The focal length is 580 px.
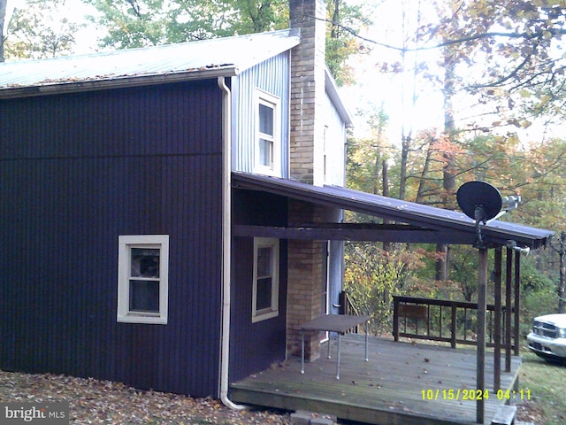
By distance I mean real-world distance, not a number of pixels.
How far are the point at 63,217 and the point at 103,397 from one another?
2882 millimetres

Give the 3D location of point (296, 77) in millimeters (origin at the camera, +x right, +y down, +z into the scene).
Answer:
(240, -2358, 10117)

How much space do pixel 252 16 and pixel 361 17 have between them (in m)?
4.45

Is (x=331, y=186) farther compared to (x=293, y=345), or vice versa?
(x=331, y=186)

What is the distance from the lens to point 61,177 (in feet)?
29.6

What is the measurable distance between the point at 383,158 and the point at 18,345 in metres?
16.9

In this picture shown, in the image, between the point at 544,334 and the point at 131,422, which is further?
the point at 544,334

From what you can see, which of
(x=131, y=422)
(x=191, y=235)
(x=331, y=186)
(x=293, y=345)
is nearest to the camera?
(x=131, y=422)

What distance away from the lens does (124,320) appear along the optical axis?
334 inches

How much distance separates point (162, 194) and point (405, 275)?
38.1 ft

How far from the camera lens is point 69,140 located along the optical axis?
29.5 ft

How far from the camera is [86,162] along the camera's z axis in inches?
350

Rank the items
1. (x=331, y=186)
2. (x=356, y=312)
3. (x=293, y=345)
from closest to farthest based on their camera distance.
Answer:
(x=293, y=345)
(x=331, y=186)
(x=356, y=312)

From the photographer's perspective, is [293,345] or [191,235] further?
[293,345]

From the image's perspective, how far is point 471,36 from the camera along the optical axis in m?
7.61

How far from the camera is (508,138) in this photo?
307 inches

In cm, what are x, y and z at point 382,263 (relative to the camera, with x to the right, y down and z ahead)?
(298, 152, 1734)

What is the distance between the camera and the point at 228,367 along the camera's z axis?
7.96 m

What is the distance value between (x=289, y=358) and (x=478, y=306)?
3.89 m

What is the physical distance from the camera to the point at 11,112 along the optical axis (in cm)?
934

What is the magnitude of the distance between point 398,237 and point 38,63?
9.90 m

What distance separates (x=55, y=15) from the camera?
88.9 ft

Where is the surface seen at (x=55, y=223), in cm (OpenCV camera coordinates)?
(-355, 17, 903)
